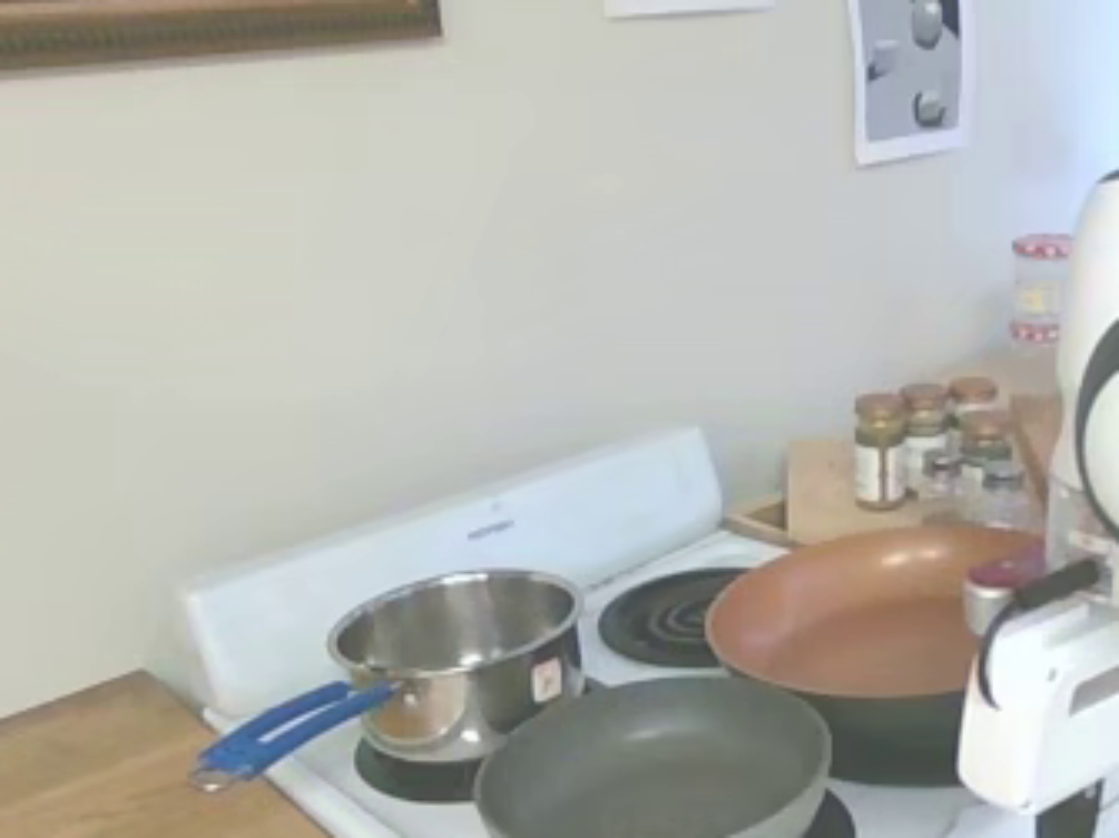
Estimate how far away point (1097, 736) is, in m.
0.553
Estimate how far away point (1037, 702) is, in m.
0.520
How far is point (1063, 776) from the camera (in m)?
0.545
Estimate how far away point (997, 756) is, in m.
0.532
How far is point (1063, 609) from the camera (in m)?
0.539
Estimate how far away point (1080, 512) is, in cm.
54.1
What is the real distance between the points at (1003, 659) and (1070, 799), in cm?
8.7
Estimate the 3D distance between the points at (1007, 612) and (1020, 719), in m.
0.043
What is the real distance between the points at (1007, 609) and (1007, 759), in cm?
6.2
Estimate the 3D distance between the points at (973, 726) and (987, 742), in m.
0.009
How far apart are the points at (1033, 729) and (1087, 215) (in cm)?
20.6
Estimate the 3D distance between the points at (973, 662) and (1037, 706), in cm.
3.2
